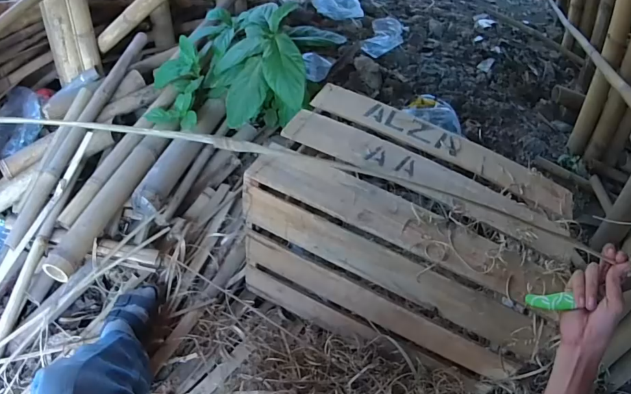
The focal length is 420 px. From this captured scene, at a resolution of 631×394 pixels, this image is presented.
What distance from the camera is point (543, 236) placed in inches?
27.15

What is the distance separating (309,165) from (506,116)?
127.3cm

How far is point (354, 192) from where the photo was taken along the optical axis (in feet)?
2.294

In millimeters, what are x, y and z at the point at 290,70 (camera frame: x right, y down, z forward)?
(-58, -344, 1114)

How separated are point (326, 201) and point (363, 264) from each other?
0.123 m

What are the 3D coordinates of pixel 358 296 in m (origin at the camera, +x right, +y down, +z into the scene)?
(0.085, 0.182, 0.771)

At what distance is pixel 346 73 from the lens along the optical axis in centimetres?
169.2

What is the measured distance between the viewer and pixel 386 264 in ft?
2.200

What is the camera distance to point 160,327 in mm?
851

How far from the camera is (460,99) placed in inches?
64.98

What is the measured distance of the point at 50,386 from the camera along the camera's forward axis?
337 mm

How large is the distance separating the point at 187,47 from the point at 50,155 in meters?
0.546

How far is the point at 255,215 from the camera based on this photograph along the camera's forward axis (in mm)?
754

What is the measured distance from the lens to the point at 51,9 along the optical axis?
42.98 inches

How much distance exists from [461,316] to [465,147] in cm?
34.6

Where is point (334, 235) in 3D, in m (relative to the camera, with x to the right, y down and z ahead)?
(0.032, 0.063, 0.690)
